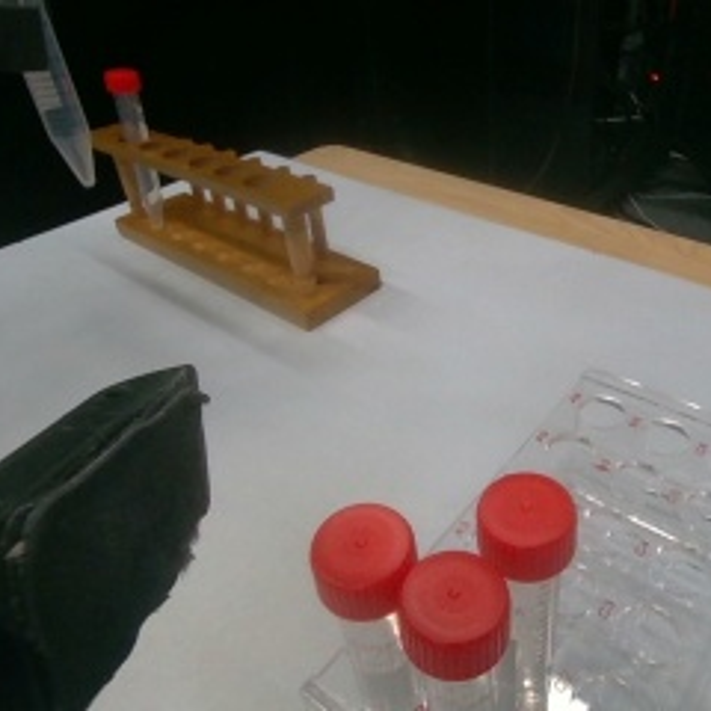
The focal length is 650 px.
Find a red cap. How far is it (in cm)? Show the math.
Pixel: (362, 555)
Opposite edges: (364, 505), (364, 620)
Span in the image = 620 − 505 = 115 px
True span ≈ 2.2 cm
Distance = focal length × true span / span in the image = 650 × 2.2 / 115 = 12.4 cm
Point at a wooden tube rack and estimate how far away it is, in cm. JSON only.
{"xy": [241, 232], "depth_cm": 49.7}
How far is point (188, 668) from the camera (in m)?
0.236
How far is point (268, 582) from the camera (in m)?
0.264
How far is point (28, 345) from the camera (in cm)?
41.0
